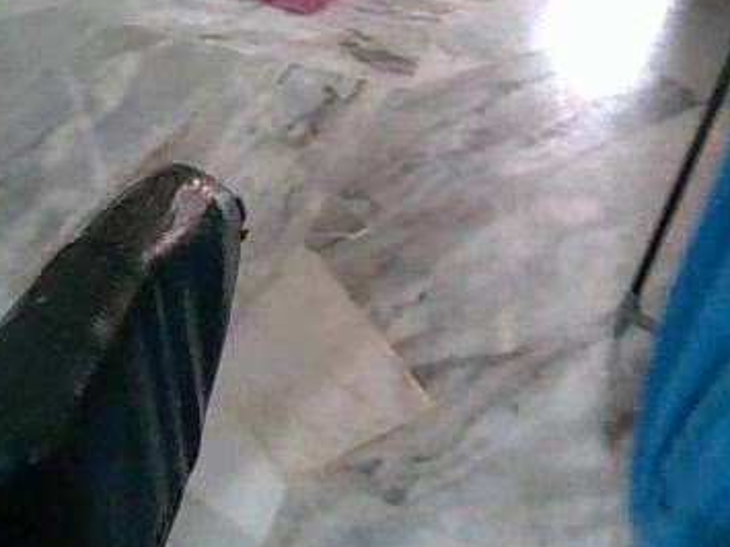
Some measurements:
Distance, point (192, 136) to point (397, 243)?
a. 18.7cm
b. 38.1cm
b
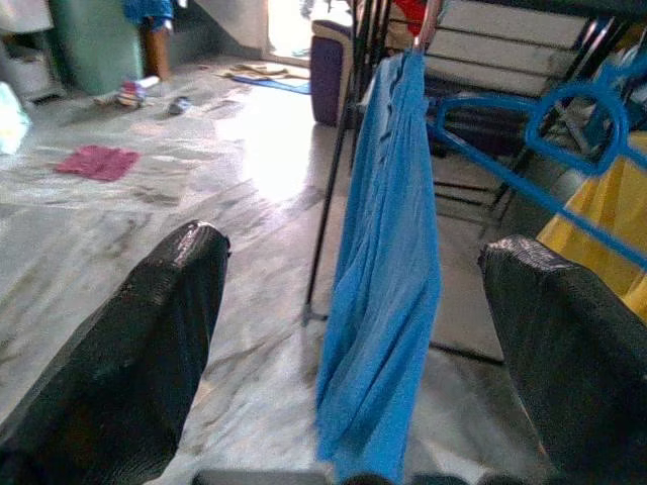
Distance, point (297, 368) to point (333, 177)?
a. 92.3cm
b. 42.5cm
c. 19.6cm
b
